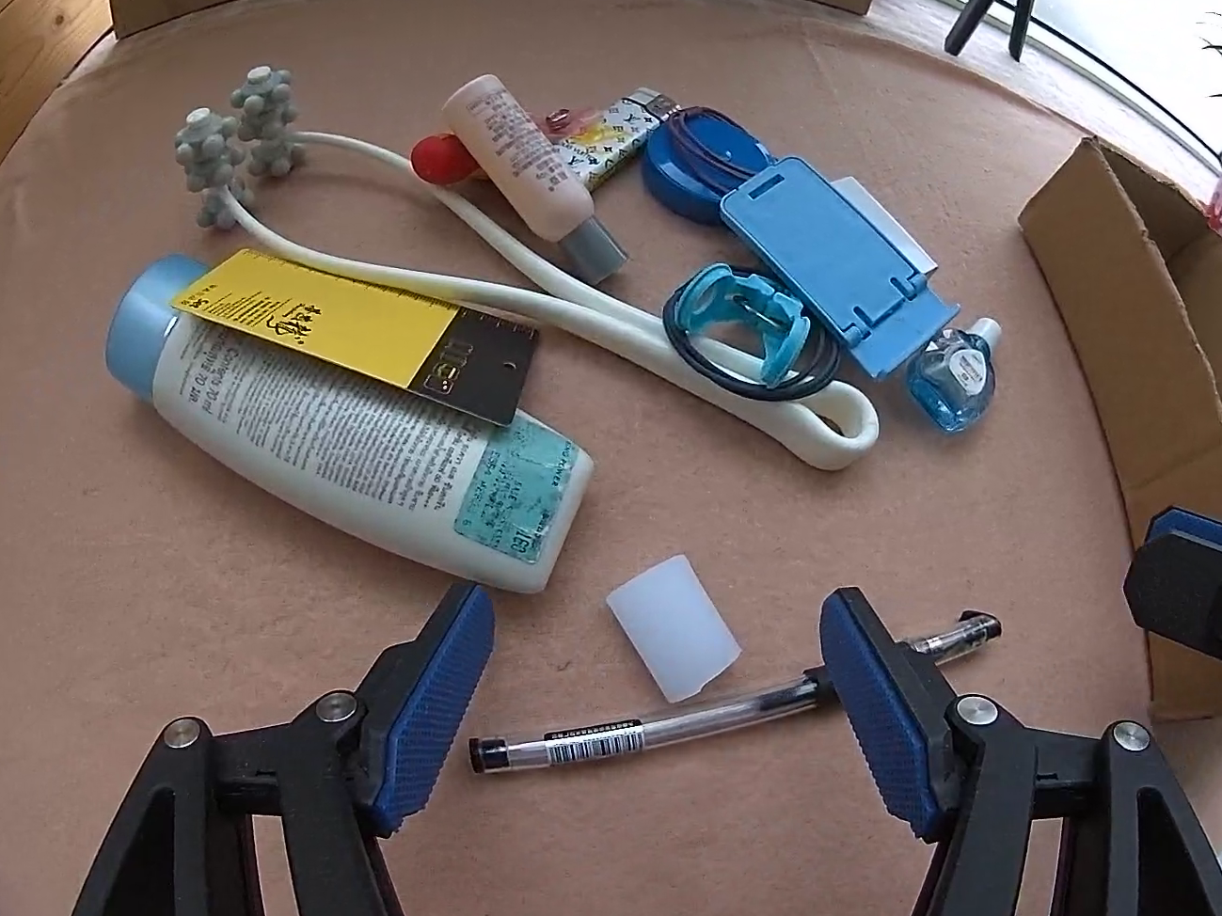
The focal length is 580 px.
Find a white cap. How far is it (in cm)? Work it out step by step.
Location: (661, 607)
Opposite edges: (638, 652), (714, 605)
Size in pixels = sqrt((714 - 638)**2 + (652 - 605)**2) = 89 px
True size ~ 2.1 cm
Distance = focal length * true size / size in pixels = 580 * 2.1 / 89 = 13.7 cm
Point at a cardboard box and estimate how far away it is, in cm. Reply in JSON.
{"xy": [1136, 288], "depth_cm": 16.9}
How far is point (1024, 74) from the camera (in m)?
0.375
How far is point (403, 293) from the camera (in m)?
0.147
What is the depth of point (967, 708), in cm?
7.0
